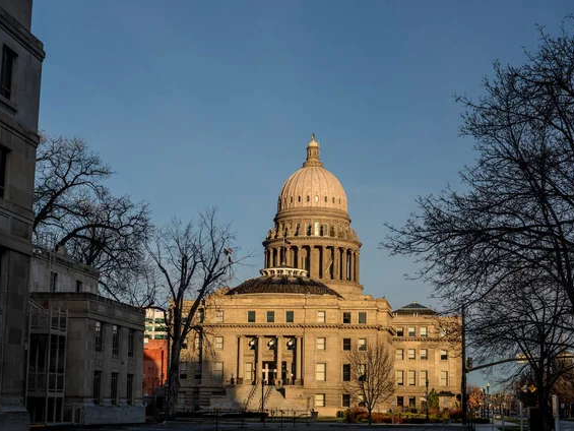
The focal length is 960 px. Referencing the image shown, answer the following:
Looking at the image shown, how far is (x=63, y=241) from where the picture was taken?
195ft

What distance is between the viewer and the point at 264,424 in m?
67.6

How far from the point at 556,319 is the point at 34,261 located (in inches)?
1220

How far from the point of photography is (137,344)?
190ft

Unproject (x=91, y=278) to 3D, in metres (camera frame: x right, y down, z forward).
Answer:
(-12.11, 3.88, 59.95)

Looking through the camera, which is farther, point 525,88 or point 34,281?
point 34,281

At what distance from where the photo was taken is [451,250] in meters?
25.1

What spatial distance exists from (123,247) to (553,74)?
128 feet

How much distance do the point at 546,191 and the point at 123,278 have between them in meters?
39.8

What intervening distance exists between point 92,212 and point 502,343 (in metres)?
28.2

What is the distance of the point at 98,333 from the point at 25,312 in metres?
19.4

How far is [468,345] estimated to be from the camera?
37.5 meters

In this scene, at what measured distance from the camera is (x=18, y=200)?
32.3 meters

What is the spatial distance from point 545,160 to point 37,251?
3355 cm

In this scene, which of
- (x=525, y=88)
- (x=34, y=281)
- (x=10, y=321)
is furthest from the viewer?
(x=34, y=281)

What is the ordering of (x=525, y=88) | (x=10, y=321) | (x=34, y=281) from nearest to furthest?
1. (x=525, y=88)
2. (x=10, y=321)
3. (x=34, y=281)

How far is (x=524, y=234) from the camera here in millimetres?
24821

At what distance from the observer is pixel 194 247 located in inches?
2661

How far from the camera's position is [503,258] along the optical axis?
25620mm

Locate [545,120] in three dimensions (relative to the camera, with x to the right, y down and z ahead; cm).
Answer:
(644, -237, 2407)

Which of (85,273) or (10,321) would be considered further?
(85,273)

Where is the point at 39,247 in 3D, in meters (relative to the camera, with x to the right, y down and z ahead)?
(-13.17, 1.70, 51.30)

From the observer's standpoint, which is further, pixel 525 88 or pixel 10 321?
pixel 10 321
